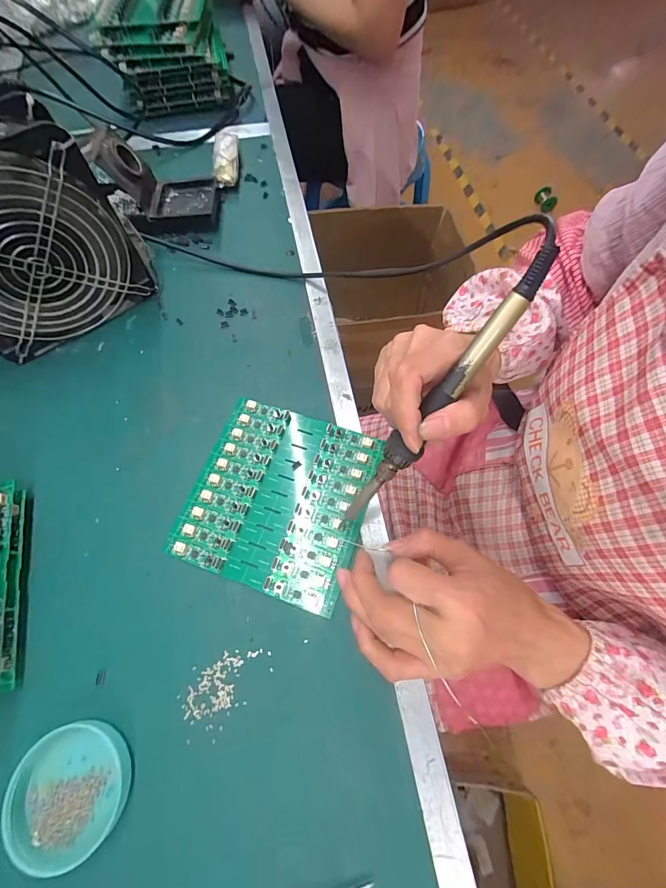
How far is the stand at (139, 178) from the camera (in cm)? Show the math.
Opposite edges: (81, 150), (219, 216)
Real size ~ 16.4 cm
Size in the image = sqrt((219 - 81)**2 + (216 - 150)**2) = 153 px
Focal length ~ 370 px
Distance from the camera = focal length * real size / size in the image = 370 * 16.4 / 153 = 39.7 cm
